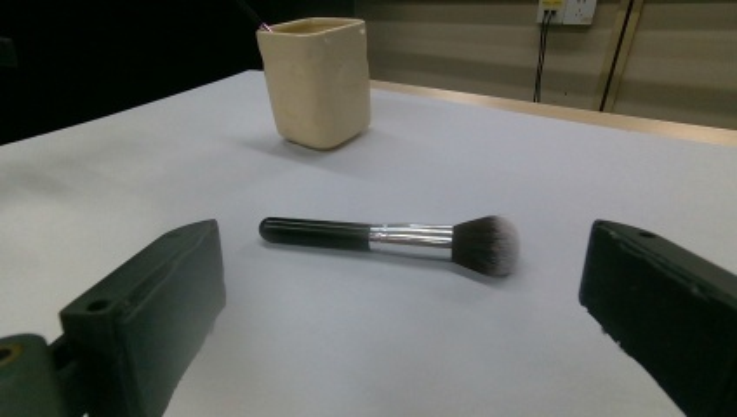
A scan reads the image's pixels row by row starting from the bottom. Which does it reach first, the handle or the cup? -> The handle
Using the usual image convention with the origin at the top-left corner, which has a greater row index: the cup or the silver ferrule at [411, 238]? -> The silver ferrule
